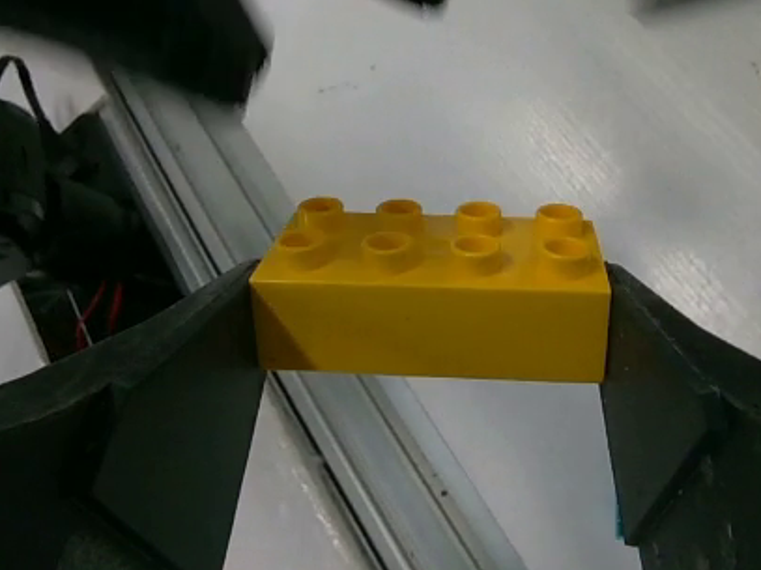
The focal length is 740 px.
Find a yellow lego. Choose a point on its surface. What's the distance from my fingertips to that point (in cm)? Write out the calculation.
Where the fingertips would meet: at (430, 279), depth ≈ 14.9 cm
Yellow lego: at (473, 292), depth ≈ 12.6 cm
Ahead = object depth - fingertip depth = 12.6 - 14.9 = -2.3 cm
Right of the fingertips ≈ 0.8 cm
Down from the fingertips ≈ -0.1 cm
Straight-line distance = sqrt(ahead^2 + right^2 + down^2) = sqrt((-2.3)^2 + 0.8^2 + (-0.1)^2) = 2.4 cm
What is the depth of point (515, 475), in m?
0.346
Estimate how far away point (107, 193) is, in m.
0.484
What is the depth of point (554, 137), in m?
0.393
